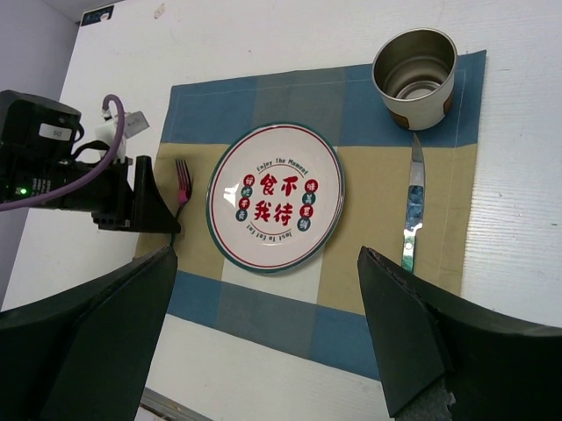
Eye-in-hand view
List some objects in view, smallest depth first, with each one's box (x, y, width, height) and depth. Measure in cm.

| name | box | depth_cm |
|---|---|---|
| table knife | [401, 133, 24, 140] | 37.6 |
| metal cup | [372, 28, 86, 103] | 38.8 |
| blue beige placemat | [155, 51, 331, 328] | 40.6 |
| white round plate | [206, 123, 138, 150] | 45.8 |

